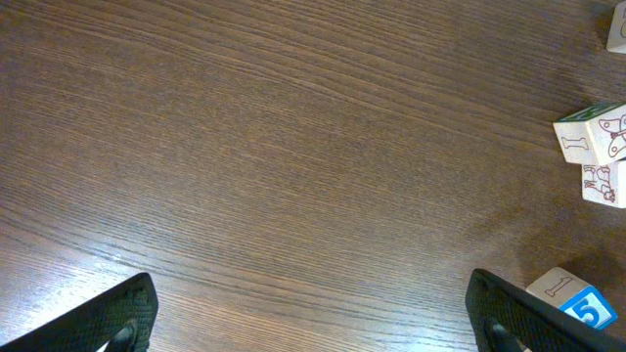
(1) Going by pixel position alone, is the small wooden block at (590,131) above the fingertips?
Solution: yes
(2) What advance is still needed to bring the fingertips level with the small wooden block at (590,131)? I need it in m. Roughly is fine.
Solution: about 0.12 meters
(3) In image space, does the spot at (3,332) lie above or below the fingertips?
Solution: below
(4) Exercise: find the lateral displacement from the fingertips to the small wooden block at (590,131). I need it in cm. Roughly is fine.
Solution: right by 17 centimeters
